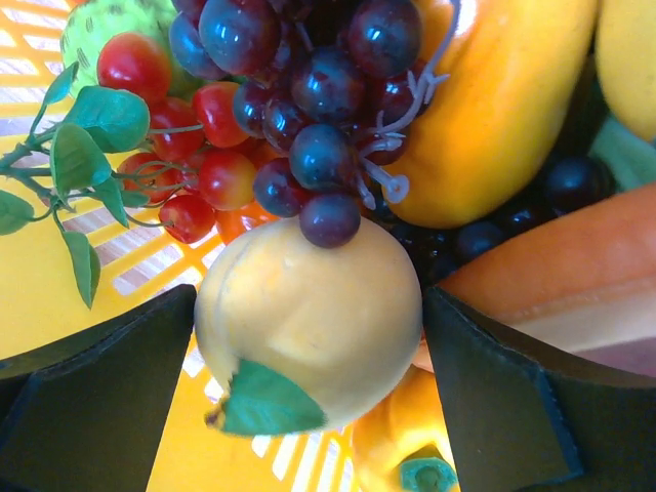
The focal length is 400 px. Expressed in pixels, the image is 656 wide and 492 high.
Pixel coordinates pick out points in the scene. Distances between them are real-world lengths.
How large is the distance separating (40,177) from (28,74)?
0.062 m

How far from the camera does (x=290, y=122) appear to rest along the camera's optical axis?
0.106 m

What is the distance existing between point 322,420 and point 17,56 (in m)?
0.196

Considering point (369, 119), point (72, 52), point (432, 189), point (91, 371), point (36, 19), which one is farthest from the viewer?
point (36, 19)

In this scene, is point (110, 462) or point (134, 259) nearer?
point (110, 462)

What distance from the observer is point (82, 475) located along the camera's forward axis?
82 mm

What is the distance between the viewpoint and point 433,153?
12.5 centimetres

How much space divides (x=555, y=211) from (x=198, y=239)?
15.4cm

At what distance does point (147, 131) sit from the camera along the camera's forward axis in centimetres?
13.5

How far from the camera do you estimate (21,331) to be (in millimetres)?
127

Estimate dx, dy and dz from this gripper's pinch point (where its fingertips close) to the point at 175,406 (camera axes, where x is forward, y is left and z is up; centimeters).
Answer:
(0.6, 5.2, -4.4)

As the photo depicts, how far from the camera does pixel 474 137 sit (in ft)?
0.386

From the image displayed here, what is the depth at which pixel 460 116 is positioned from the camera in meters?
0.114

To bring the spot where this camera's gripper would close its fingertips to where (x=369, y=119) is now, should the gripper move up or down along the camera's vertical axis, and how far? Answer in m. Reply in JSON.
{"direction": "up", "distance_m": 0.052}

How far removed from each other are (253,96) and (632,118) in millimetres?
97

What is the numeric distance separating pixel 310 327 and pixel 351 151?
4.9cm

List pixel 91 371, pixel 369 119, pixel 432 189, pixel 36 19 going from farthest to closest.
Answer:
pixel 36 19, pixel 432 189, pixel 369 119, pixel 91 371

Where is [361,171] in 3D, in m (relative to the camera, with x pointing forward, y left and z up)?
(0.109, -0.010, 0.020)

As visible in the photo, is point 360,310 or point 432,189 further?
point 432,189

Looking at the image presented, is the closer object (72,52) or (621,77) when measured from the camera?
(621,77)

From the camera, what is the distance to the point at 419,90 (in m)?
0.098

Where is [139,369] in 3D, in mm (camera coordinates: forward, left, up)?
(105, 49, -34)

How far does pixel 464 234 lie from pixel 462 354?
66mm

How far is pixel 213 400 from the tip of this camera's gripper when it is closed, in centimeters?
6.6

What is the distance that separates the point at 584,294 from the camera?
0.093m

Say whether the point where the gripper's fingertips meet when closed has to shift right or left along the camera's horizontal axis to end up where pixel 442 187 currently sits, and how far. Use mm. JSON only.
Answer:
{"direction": "right", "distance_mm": 46}

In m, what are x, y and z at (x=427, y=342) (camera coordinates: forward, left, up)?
(0.144, -0.037, -0.036)
